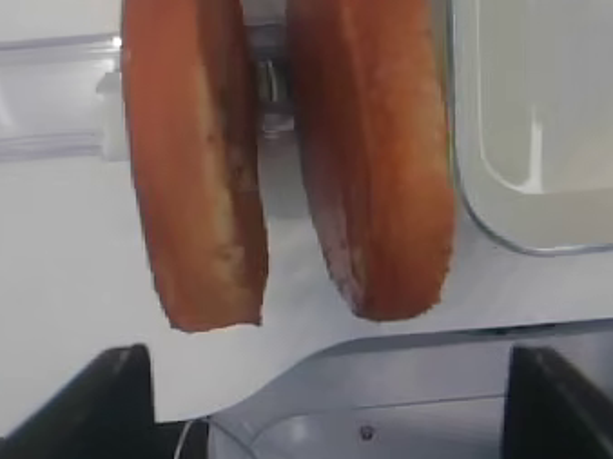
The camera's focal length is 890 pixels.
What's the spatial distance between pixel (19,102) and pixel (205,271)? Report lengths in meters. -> 0.118 m
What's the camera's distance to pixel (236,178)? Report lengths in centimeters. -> 17.7 cm
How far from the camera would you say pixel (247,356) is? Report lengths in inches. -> 11.6 in
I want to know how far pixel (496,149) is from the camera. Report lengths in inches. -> 10.6 in
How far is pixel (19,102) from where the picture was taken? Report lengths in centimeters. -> 26.1 cm
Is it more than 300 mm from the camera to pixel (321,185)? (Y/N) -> N
